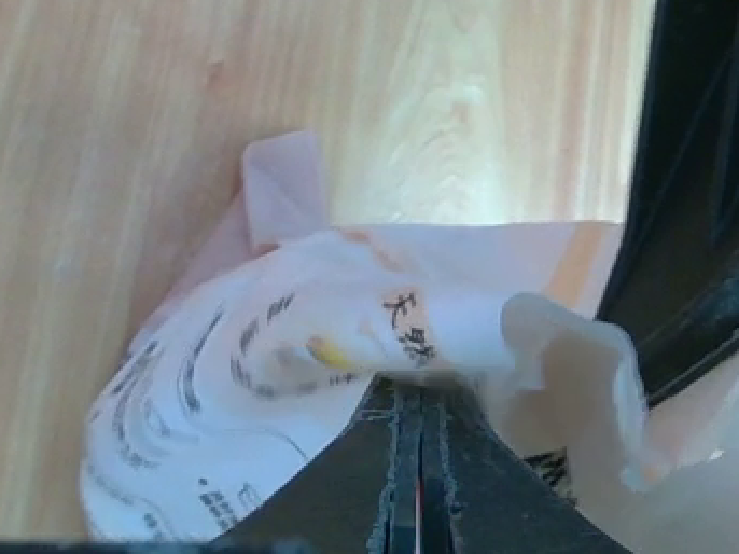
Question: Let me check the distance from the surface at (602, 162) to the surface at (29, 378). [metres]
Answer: 0.221m

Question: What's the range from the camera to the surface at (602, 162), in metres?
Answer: 0.361m

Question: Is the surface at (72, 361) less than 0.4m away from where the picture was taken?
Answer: yep

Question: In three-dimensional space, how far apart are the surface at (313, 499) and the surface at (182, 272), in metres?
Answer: 0.225m

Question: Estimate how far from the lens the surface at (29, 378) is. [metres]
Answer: 0.293m

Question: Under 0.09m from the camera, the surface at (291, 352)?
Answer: nope

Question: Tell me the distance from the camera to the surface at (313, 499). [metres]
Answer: 0.092m

